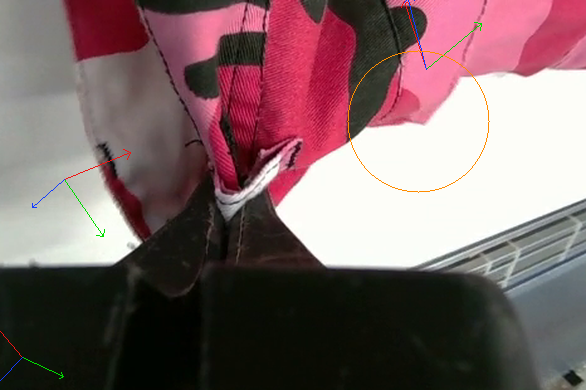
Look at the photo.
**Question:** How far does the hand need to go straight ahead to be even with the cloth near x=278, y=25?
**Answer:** around 21 mm

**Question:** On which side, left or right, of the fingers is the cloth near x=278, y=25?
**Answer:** right

